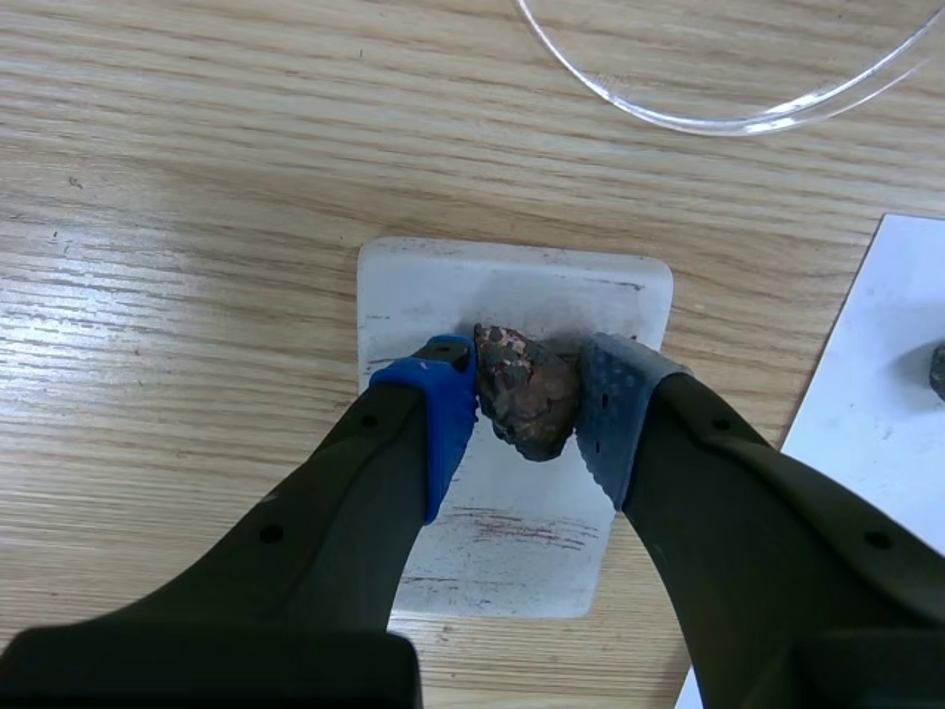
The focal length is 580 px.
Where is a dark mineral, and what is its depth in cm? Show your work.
Pixel: (529, 390)
Opposite edges: (477, 392), (579, 392)
Size in the image = 579 - 477 = 102 px
Physical size ≈ 2.3 cm
Depth = focal length × physical size / size in the image = 580 × 2.3 / 102 = 13.1 cm
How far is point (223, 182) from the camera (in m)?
0.11
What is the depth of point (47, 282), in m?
0.12
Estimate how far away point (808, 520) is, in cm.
7.6
